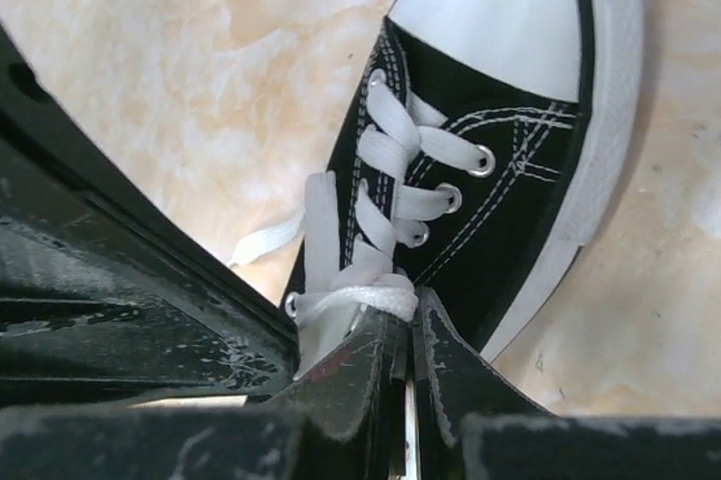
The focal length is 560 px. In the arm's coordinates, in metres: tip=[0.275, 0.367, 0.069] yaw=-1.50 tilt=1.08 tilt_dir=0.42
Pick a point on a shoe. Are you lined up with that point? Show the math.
Shoe: at (457, 201)
Where the gripper would land if lowered vertically: (494, 295)
Gap right in the image ~ 0.002 m
Gap up in the image ~ 0.028 m
Image right, in the arm's axes = (cos(yaw), sin(yaw)) = (cos(-1.50), sin(-1.50)) = (0.071, -0.997)
Image up, in the arm's axes = (-sin(yaw), cos(yaw)) = (0.997, 0.071)
Move = gap right * image right + gap up * image up = 0.002 * (0.071, -0.997) + 0.028 * (0.997, 0.071) = (0.028, 0.000) m
Target = tip + move = (0.275, 0.367) + (0.028, 0.000) = (0.303, 0.367) m
Length of the move = sqrt(0.028**2 + 0.000**2) = 0.028 m
Lined up (within 0.02 m)? 0.028 >= 0.02, so no
